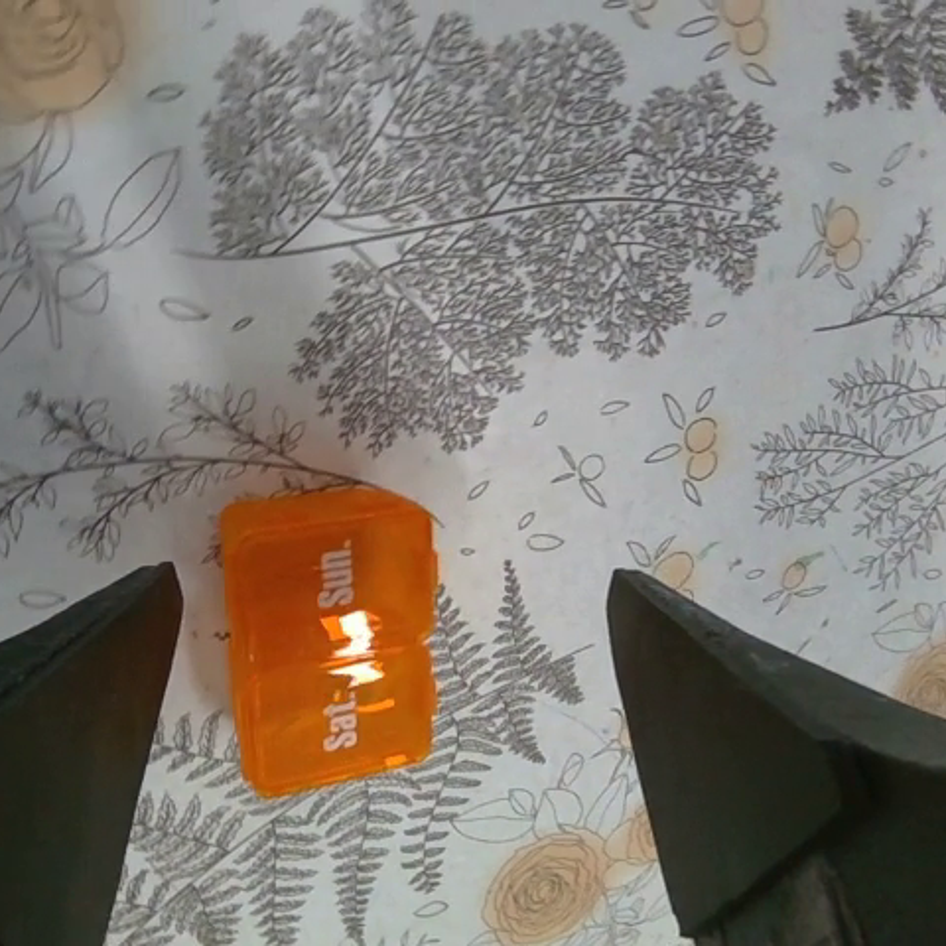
### how much left or right till im lined up with the orange box near <332, 562>
Answer in centimetres. Answer in JSON. Use signs: + is right.
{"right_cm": -1}

### How far should I advance the hand so its fingertips are level with the orange box near <332, 562>? Answer in centimetres. Answer in JSON.
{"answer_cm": 1}

